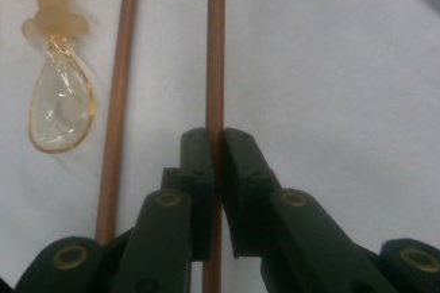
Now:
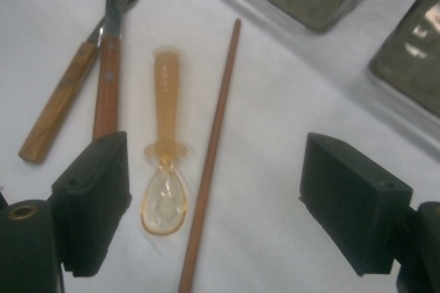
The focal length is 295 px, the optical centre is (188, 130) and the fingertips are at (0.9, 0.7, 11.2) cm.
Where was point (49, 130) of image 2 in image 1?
out of view
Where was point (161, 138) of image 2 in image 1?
[43, 7]
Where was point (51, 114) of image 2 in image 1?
out of view
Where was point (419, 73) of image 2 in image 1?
out of view
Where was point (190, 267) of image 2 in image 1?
[110, 184]
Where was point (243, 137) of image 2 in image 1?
out of view
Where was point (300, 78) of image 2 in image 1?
out of view
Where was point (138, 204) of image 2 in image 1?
[25, 113]
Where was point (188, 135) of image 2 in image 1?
[91, 1]
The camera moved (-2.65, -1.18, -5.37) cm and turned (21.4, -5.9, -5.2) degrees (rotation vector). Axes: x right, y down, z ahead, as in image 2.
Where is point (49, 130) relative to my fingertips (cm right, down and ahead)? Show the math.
Same point in image 1: out of view, so can't triangulate
Estimated depth ≈ 20.2 cm
Right of the camera = (x − centre x) × depth / focal length = (49 − 188) × 20.2 / 295 = -9.5 cm
Down from the camera = (y − centre y) × depth / focal length = (130 − 130) × 20.2 / 295 = 0.0 cm
From the fingertips = (right, down, depth) − fingertips = (-9.5, 0.0, 20.2) − (0.9, 0.7, 11.2) = (-10.4, -0.7, 9.0) cm
Is that point where the fingertips would close? no
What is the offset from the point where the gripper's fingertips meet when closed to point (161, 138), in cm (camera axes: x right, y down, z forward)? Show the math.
Same point in image 1: (43, 7)
Lens distortion: small
Without the rotation = (43, 7) rotated by (-21.4, 5.9, 5.2) degrees = (95, 116)
Parallax in x = 95 − 161 = -66 px
Pixels from centre = 95 − 188 = -93 px
Depth = (focal length × move right − pixels from centre × move ahead) / parallax = (295 × (-2.65) − (-93) × (-5.37)) / (-66) = (-781.75 − 499.41) / (-66) = -1281.16 / (-66) = 19.4 cm
Right of the camera = (x − centre x) × depth / focal length = (161 − 188) × 19.4 / 295 = -1.8 cm
Down from the camera = (y − centre y) × depth / focal length = (138 − 130) × 19.4 / 295 = 0.5 cm
From the fingertips = (right, down, depth) − fingertips = (-1.8, 0.5, 19.4) − (0.9, 0.7, 11.2) = (-2.7, -0.2, 8.2) cm
Is that point where the fingertips would close? no
